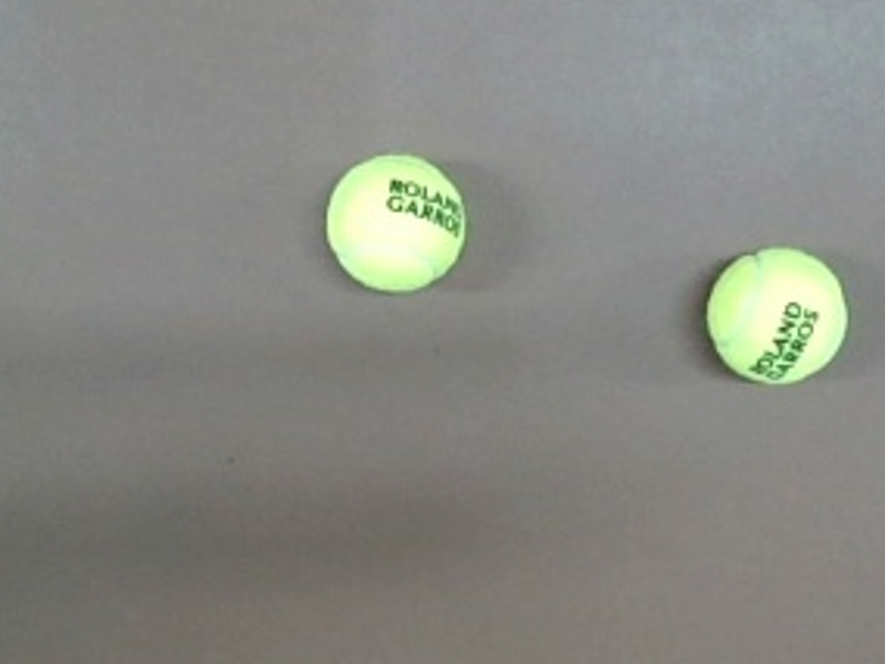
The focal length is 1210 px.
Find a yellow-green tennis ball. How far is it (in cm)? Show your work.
Position in the image: (394, 207)
Endpoints: (328, 224), (465, 224)
Apparent span = 465 − 328 = 137 px
Actual span ≈ 6.6 cm
Depth = focal length × actual span ÷ apparent span = 1210 × 6.6 ÷ 137 = 58.3 cm
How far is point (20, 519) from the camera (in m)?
0.67
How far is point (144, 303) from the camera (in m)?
0.65
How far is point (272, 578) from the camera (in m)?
0.67
